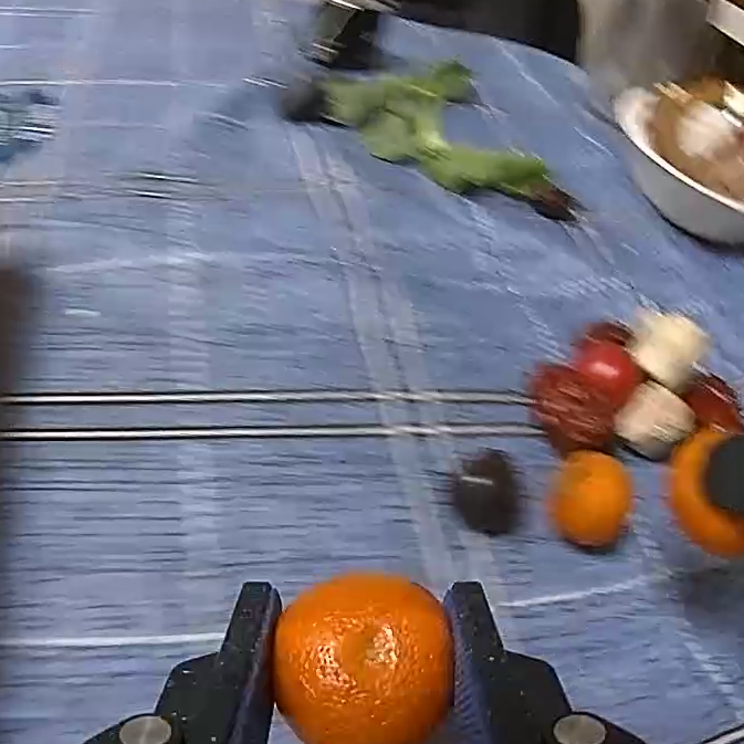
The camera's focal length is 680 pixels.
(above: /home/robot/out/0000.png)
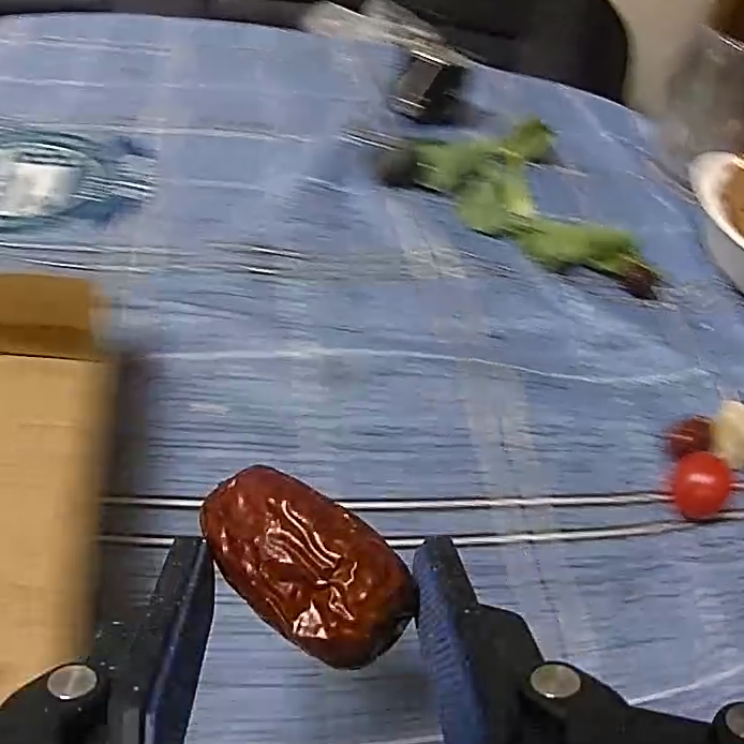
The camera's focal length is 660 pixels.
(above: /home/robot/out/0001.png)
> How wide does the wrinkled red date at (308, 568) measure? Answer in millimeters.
Roughly 25 millimetres.
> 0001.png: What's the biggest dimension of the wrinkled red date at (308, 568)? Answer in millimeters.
around 44 millimetres
